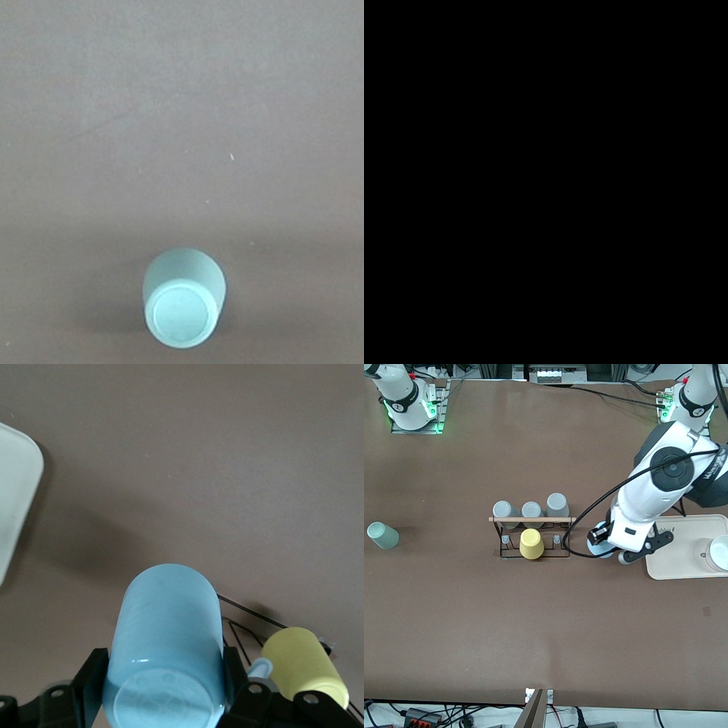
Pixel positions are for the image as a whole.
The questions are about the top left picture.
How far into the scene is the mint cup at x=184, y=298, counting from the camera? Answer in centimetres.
47.0 cm

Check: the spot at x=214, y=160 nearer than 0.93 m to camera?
yes

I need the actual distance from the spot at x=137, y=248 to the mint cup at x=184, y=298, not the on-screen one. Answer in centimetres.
9.7 cm

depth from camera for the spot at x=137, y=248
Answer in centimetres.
55.2 cm

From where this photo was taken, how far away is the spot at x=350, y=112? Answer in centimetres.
53.4 cm

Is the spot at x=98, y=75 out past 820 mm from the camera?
no

